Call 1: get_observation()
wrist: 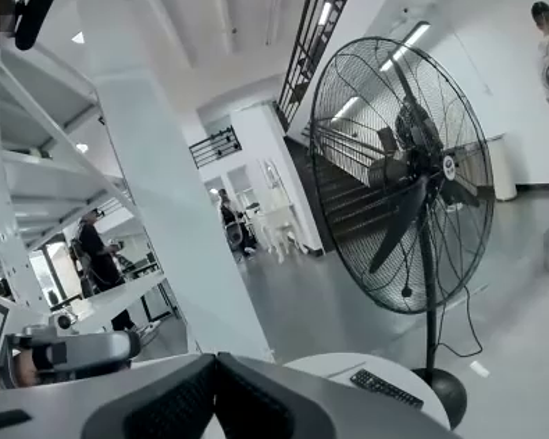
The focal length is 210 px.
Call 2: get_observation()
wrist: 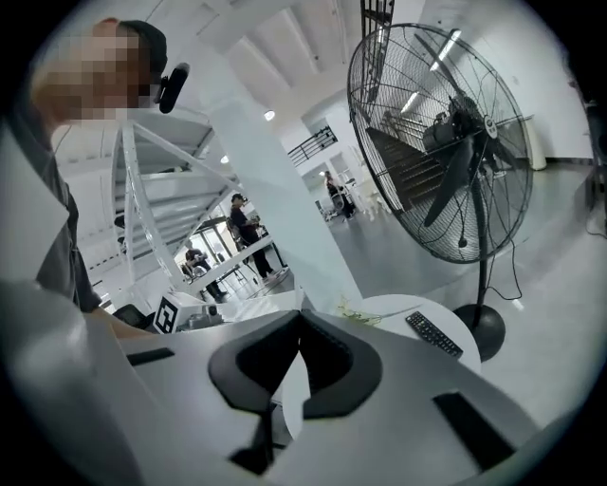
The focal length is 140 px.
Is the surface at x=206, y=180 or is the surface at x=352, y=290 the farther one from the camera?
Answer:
The surface at x=352, y=290
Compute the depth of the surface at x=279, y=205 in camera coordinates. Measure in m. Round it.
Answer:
Approximately 0.65 m
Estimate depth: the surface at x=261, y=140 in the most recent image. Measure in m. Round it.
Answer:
Approximately 0.58 m
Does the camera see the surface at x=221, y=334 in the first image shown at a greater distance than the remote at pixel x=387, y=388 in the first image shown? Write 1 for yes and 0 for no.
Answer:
1
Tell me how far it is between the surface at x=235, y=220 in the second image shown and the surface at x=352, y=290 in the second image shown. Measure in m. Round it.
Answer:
Approximately 2.23 m
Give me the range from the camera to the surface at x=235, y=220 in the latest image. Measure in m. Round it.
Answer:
Approximately 2.33 m
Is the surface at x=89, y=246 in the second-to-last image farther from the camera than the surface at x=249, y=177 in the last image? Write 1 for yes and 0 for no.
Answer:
1
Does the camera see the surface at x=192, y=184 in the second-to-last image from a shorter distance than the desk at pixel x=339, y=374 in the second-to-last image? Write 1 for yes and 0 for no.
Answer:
0
